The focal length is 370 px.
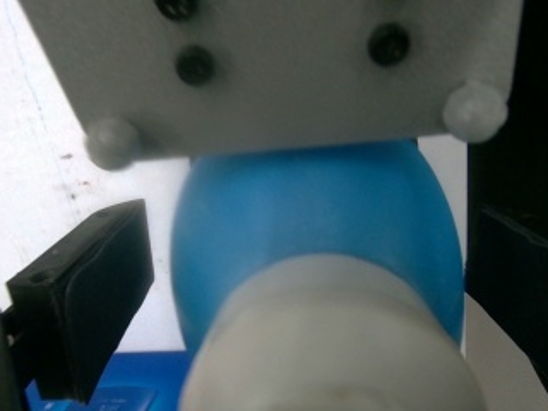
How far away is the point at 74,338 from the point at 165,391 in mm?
242

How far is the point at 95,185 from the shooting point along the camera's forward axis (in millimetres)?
288

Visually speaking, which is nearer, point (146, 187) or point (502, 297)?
point (502, 297)

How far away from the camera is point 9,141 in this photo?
28.5 cm

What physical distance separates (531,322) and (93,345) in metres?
0.09

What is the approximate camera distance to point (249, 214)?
0.277 ft

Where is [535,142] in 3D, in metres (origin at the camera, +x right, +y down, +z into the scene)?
(0.237, -0.057, 0.337)

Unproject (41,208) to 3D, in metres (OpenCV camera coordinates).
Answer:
(-0.189, 0.002, 0.299)

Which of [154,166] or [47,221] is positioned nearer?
[154,166]

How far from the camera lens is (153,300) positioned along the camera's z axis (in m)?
0.31

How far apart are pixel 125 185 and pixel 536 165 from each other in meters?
0.36

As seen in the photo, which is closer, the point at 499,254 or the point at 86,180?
the point at 499,254

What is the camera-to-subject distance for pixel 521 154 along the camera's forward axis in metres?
0.34

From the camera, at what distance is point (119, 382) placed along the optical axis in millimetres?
294

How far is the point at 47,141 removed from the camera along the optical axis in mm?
281

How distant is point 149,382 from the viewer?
28.9 centimetres

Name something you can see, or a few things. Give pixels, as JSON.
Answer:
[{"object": "white cap", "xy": [317, 341]}]

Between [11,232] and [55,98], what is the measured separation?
0.12 m
